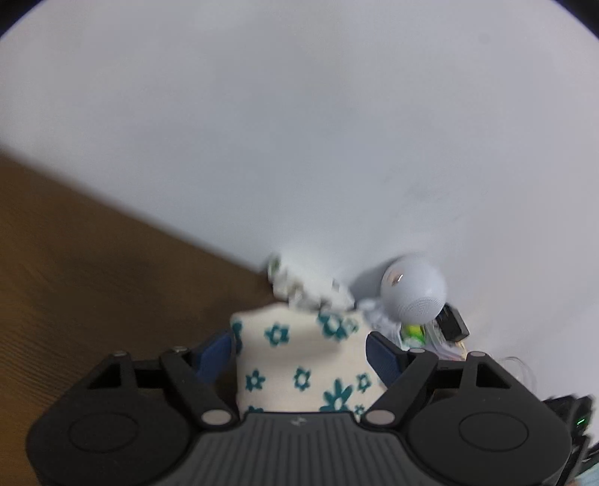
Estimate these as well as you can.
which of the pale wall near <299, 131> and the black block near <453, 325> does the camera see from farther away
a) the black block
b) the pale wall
a
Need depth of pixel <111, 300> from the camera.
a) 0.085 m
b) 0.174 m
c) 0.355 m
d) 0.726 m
b
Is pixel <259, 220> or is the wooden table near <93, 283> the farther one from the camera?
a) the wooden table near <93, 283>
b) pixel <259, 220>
b
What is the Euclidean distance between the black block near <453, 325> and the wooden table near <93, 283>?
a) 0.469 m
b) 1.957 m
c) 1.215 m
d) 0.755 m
a
